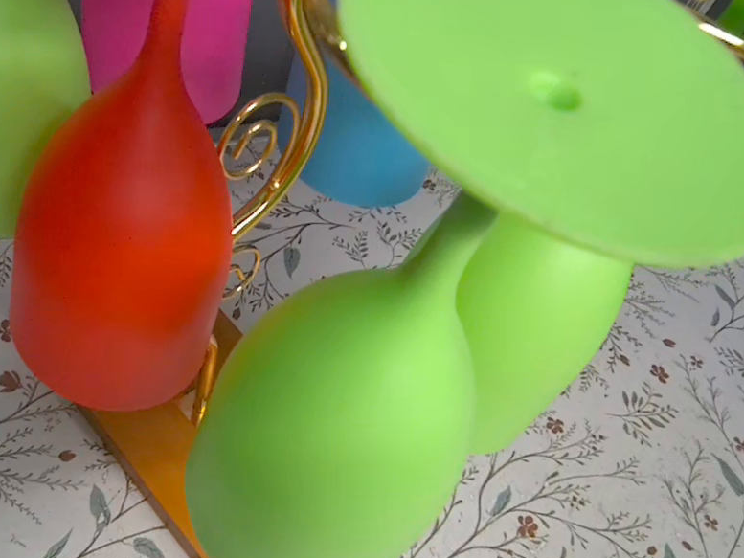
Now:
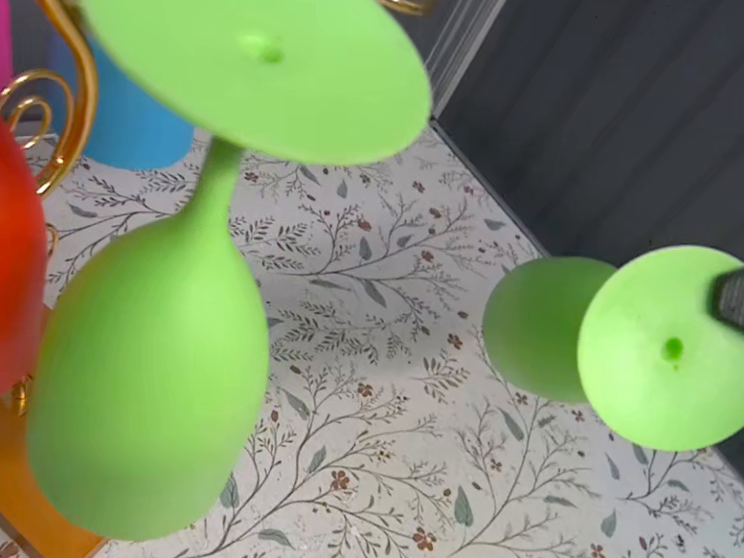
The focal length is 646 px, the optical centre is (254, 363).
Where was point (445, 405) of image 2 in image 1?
[649, 447]
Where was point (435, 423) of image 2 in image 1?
[636, 468]
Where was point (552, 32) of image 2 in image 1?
out of view
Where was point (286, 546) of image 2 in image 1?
out of view
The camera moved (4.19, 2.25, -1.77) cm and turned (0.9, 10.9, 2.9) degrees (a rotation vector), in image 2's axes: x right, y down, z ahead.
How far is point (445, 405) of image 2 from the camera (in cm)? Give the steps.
In image 1: (649, 447)
Lens distortion: small
With the camera's turn undone = (649, 447) rotated by (-0.9, -10.9, -2.9) degrees = (500, 434)
Shift in x = 500 - 445 = 55 px
Pixels from centre = 500 - 254 = 246 px
Depth = (focal length * move right - pixels from centre * move ahead) / shift = (646 * 4.19 - 246 * (-1.77)) / 55 = (2706.74 - (-435.42)) / 55 = 3142.16 / 55 = 57.1 cm
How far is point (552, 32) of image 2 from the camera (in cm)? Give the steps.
In image 1: out of view, so can't triangulate
Estimated depth ~ 75.9 cm
